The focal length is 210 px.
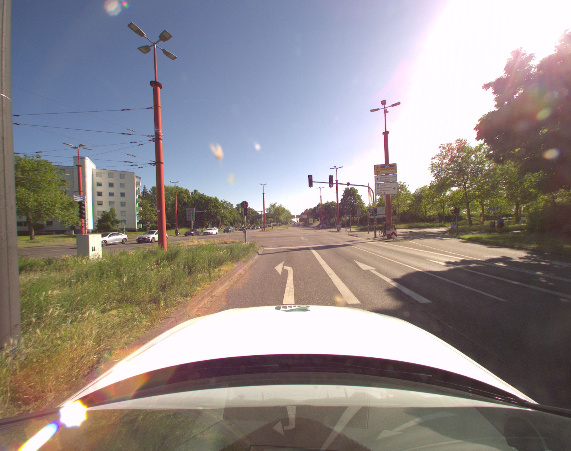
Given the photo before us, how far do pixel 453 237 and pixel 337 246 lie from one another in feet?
41.9

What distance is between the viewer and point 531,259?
8.33 meters

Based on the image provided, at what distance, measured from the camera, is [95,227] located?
201 ft

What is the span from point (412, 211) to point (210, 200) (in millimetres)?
72243

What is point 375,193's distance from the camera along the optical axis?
20108 millimetres

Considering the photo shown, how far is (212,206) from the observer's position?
72.7 m

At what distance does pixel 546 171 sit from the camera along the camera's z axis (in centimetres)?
1092

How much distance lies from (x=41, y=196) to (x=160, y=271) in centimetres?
5527

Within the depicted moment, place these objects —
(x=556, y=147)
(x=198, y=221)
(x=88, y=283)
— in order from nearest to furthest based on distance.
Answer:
(x=88, y=283), (x=556, y=147), (x=198, y=221)

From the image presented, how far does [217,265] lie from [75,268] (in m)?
5.80

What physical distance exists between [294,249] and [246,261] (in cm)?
534

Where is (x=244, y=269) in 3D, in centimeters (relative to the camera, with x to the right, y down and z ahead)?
(-157, 155, 741)

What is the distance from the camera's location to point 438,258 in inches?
352

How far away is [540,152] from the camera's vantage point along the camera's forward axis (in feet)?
35.6

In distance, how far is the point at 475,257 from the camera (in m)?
9.08

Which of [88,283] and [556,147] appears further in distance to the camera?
[556,147]

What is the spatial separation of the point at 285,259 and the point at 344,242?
8.98m

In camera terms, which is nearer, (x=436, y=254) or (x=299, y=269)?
(x=299, y=269)

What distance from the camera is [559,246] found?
10.2 metres

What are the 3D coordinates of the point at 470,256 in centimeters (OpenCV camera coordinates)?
(796, 139, 941)

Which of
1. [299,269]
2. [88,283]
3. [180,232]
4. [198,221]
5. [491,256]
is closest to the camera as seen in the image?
[88,283]

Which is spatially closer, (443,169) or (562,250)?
(562,250)

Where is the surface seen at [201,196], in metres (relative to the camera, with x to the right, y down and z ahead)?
(-31.77, -10.04, 76.92)
